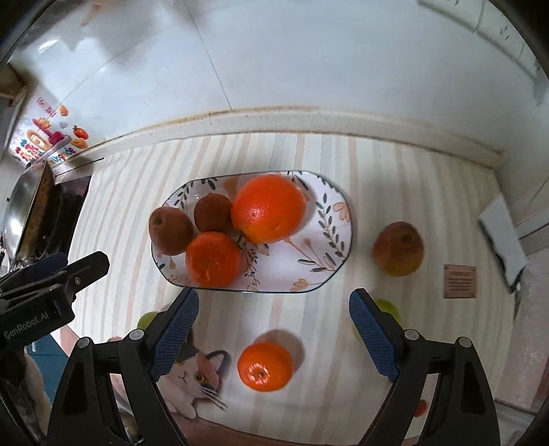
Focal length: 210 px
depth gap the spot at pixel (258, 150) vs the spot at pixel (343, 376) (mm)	125
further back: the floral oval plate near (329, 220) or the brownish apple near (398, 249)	floral oval plate
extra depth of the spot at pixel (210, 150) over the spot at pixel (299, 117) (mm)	49
